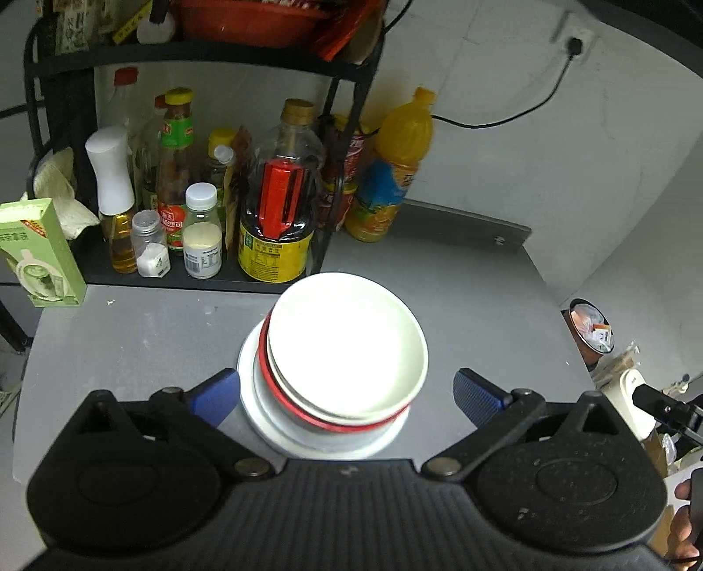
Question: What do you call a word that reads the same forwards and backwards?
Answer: It is called a palindrome.

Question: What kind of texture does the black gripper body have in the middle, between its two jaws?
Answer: Ridged, with parallel grooves

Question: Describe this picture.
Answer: A black two-jawed gripper is held over a stack of dishes on a grey counter, with a black rack of bottles and jars behind it.

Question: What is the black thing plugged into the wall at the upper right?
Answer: A power plug with a cord

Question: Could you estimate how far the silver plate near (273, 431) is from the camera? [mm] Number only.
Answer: 303

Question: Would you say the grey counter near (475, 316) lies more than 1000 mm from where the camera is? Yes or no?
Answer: No.

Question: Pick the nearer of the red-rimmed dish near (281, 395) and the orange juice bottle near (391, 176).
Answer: red-rimmed dish

